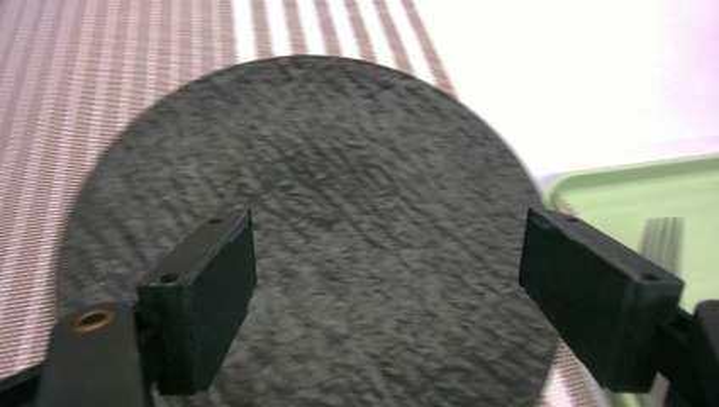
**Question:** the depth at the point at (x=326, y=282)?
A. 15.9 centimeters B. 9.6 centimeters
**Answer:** A

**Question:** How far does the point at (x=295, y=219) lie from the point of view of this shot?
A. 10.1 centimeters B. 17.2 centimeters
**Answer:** B

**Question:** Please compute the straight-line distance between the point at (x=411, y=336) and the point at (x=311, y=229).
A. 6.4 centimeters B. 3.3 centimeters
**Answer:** A

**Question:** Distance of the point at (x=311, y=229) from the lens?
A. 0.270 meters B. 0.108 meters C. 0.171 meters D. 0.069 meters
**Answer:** C

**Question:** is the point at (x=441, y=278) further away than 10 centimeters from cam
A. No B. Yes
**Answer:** B

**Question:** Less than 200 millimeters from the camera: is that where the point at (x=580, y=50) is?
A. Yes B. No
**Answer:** B

